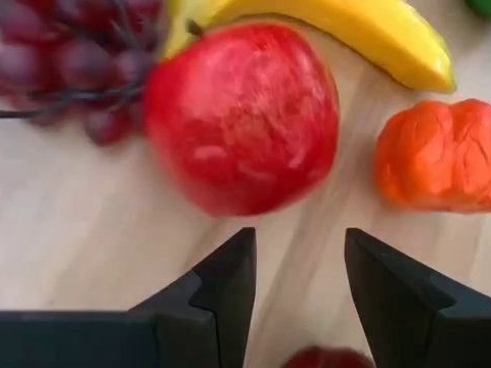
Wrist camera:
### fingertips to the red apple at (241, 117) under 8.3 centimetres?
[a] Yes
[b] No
a

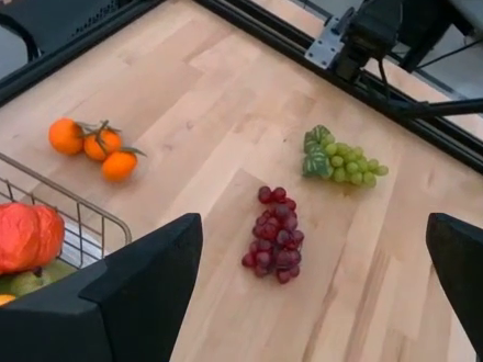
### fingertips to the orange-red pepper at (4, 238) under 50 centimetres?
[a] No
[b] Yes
b

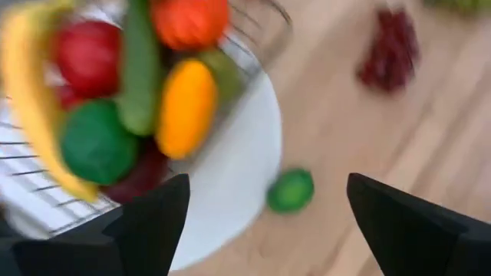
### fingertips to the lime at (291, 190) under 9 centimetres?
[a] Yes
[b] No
b

